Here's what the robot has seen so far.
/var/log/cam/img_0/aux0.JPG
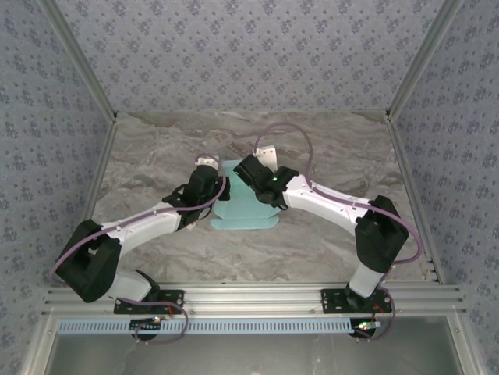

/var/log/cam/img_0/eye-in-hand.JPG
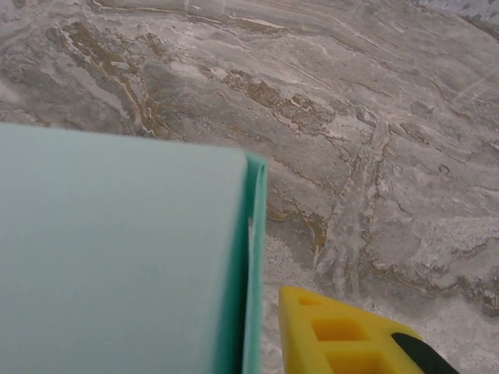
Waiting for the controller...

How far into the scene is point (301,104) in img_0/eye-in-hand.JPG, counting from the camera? around 32.1 cm
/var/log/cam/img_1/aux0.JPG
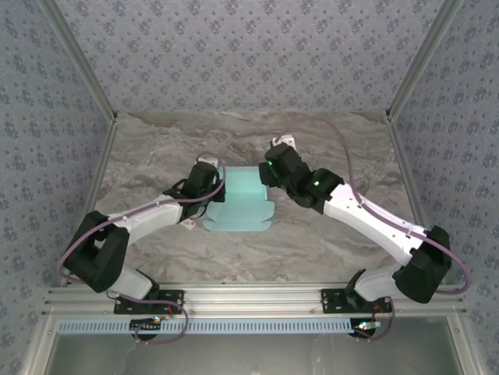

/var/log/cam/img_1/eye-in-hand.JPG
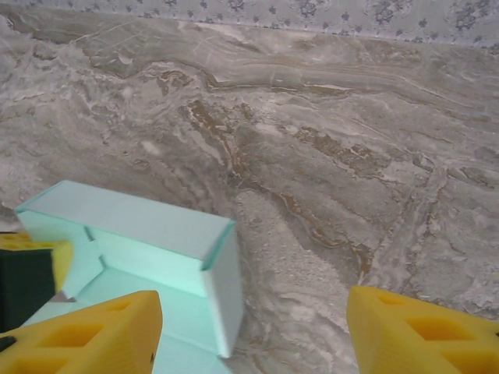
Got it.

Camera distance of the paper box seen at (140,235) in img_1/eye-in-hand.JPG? around 18.6 cm
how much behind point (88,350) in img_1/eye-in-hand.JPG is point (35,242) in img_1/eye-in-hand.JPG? around 16.8 cm
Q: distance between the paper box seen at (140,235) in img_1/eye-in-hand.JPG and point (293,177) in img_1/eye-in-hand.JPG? around 22.5 cm
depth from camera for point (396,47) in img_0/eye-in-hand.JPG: around 39.1 cm
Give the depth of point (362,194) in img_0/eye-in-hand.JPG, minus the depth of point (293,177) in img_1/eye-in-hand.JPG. -7.2 cm
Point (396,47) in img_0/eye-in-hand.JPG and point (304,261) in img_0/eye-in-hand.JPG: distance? around 31.2 cm
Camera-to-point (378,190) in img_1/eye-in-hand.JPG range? around 36.0 cm
